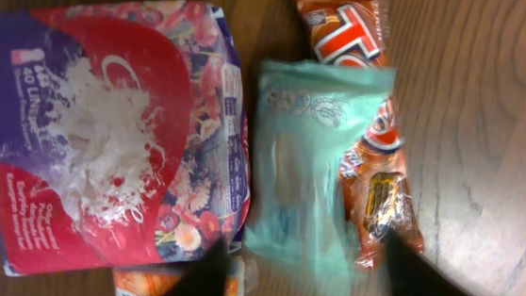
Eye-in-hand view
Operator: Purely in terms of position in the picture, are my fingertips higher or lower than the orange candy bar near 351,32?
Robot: In the picture, the fingertips appear lower than the orange candy bar near 351,32.
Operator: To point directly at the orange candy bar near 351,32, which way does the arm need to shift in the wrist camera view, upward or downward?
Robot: To point right at the orange candy bar near 351,32, the image-frame shift for the gripper is up.
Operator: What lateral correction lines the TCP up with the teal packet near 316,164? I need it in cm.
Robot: Centering the tool tip on the teal packet near 316,164 calls for a sideways translation of 0.9 centimetres right.
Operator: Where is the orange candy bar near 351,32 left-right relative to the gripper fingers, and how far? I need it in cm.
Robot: The lateral move that lines the hand up with the orange candy bar near 351,32 is 2.9 centimetres right.
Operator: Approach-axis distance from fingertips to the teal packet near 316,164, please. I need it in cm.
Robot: The approach depth from the fingertips to the teal packet near 316,164 is about 7.5 centimetres.
